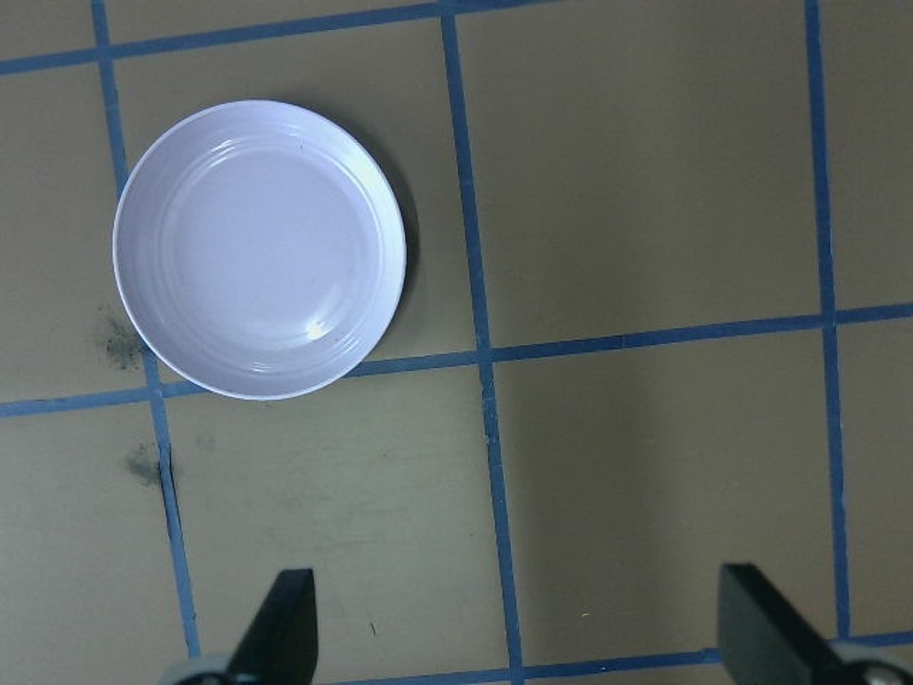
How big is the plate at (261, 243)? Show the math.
Physical size ≈ 20.0 cm
Edge pixels: (258, 102), (258, 398)
Size in the image = 398 - 102 = 296 px
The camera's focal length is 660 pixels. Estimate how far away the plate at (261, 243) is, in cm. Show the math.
Depth = focal length * physical size / size in the image = 660 * 20.0 / 296 = 44.6 cm
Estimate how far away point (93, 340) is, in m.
0.479
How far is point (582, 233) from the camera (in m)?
0.461
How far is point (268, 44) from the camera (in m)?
0.457
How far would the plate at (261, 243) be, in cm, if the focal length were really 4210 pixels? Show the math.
Depth = focal length * physical size / size in the image = 4210 * 20.0 / 296 = 284.5 cm
